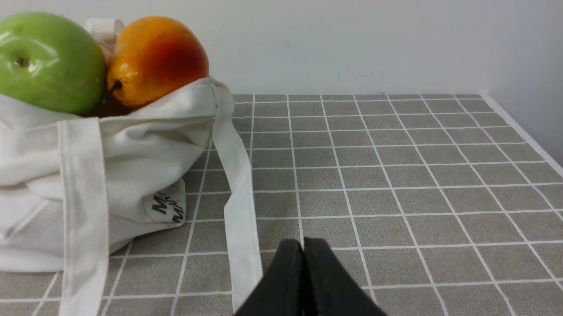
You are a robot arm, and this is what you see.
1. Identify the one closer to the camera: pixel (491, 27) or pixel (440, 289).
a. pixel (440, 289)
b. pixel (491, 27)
a
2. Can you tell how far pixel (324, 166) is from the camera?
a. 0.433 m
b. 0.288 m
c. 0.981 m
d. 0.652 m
a
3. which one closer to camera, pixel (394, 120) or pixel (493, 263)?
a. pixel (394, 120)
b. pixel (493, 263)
b
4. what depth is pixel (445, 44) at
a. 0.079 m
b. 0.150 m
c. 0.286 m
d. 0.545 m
d
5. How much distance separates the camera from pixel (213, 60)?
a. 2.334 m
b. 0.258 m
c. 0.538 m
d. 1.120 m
c
